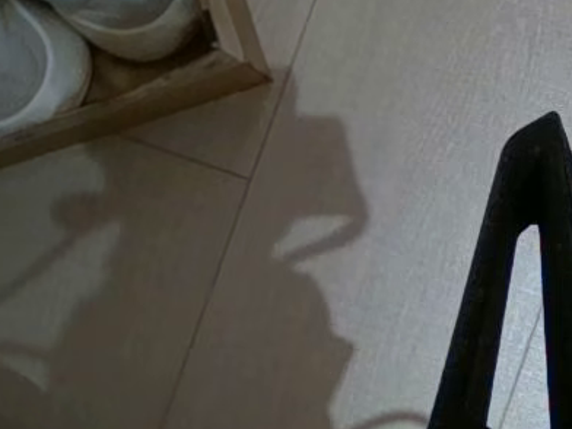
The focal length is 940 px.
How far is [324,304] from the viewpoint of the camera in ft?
2.012

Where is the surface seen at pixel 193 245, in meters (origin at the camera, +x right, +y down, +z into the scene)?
(-0.055, 0.020, 0.630)

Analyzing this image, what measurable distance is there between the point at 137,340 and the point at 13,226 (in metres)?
0.108

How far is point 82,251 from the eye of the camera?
0.644 metres

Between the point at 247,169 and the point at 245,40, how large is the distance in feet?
0.306

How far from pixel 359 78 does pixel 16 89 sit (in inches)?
7.79

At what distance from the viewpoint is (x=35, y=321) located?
0.650 metres

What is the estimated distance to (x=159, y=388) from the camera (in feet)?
2.085

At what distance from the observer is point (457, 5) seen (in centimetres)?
59.1

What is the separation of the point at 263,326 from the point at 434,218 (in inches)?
5.06

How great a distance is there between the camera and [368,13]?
603 millimetres

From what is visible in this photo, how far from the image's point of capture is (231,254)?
625 millimetres

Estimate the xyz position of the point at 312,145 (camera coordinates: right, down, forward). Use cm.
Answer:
(1.9, -4.4, 61.3)

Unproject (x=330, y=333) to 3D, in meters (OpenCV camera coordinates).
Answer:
(0.030, 0.076, 0.613)

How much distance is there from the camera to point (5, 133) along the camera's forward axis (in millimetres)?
592

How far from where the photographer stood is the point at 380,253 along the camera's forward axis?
0.605m
